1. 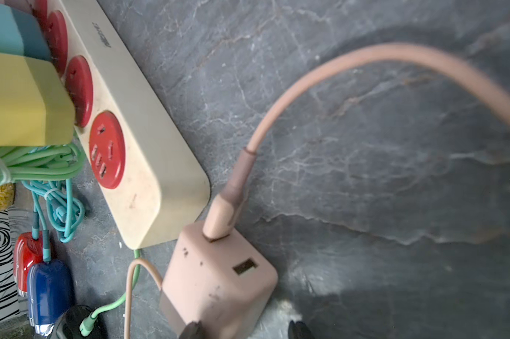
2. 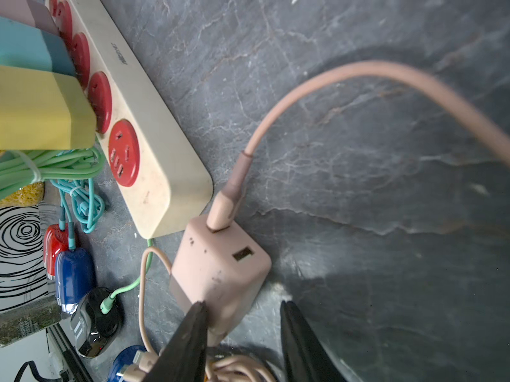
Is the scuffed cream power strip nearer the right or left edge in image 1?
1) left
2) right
1)
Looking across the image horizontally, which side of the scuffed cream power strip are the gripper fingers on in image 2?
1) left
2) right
2)
